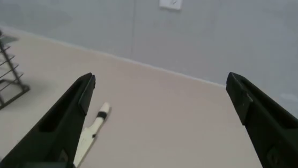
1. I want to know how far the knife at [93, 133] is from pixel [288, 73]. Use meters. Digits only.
0.661
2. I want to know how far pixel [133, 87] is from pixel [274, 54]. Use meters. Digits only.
0.487
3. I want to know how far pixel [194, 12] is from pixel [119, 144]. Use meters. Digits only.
0.491
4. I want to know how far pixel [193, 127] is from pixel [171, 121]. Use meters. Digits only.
0.060
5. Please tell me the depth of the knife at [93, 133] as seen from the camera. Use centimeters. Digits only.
43.6
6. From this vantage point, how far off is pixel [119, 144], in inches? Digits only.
16.9
